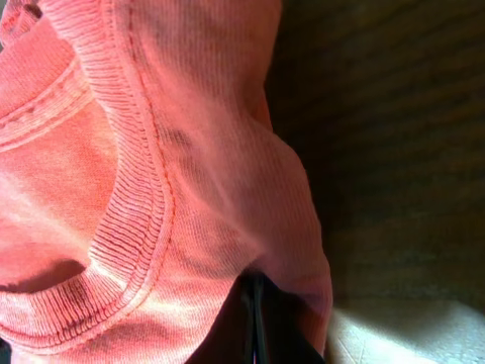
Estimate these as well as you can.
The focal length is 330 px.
Camera frame question: should the TCP go up or down to point at the ribbed collar at (x=135, y=203)? Tell me briefly. Up, toward the ribbed collar at (x=135, y=203).
Would you say the T-shirt at (x=195, y=152) is left or right of the gripper? Tell me briefly. The T-shirt at (x=195, y=152)? left.
Measure the sideways offset of the ribbed collar at (x=135, y=203) from the jaws. Answer in a sentence. It's 38 millimeters to the left.
How far does the camera sit from the ribbed collar at (x=135, y=203)? Answer in a sentence. I'd estimate 107 millimeters.
Along the approach vector, what's the offset from the TCP to the T-shirt at (x=195, y=152)? Tell me briefly. Estimated 16 millimeters.
